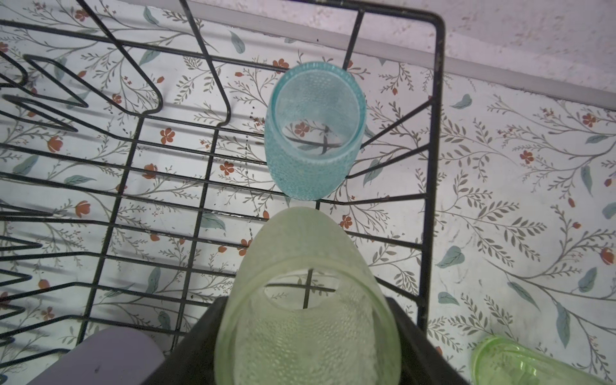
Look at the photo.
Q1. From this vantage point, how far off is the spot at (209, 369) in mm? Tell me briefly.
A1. Somewhere near 73mm.

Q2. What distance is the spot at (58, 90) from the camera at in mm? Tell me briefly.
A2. Depth: 238mm.

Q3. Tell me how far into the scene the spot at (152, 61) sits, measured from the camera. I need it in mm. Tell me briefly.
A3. 247mm from the camera.

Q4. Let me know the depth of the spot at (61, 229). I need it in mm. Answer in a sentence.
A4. Its depth is about 218mm.

